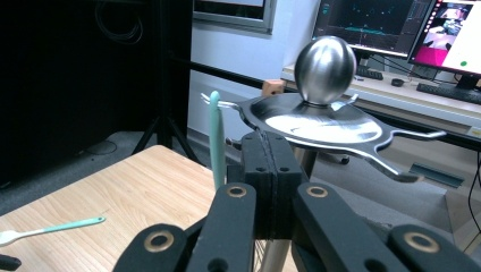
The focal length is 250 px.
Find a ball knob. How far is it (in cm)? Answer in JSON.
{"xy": [325, 69], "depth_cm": 12.4}
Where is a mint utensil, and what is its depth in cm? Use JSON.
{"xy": [14, 237], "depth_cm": 47.4}
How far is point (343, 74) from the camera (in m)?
0.12
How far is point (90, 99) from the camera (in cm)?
142.4
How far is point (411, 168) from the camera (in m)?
1.27
